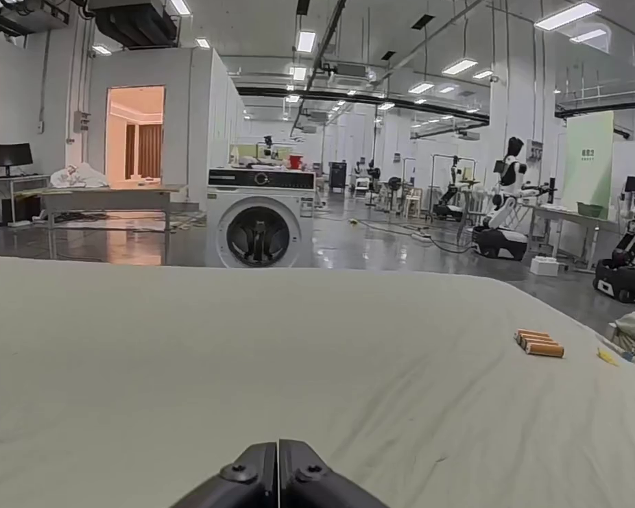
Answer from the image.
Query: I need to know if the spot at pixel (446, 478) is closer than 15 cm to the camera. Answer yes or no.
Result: no
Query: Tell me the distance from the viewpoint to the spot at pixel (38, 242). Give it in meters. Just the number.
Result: 3.747
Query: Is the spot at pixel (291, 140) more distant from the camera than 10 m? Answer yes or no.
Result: no
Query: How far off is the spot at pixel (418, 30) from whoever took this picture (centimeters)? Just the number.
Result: 825.5
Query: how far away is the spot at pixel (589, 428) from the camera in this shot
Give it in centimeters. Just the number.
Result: 39.4
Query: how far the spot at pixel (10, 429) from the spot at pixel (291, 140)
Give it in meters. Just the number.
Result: 8.116
